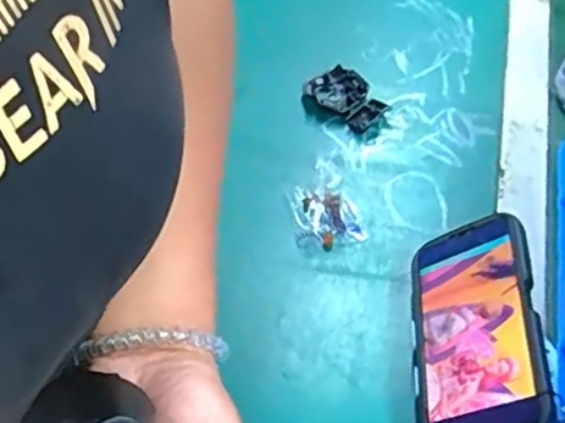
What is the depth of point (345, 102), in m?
0.656
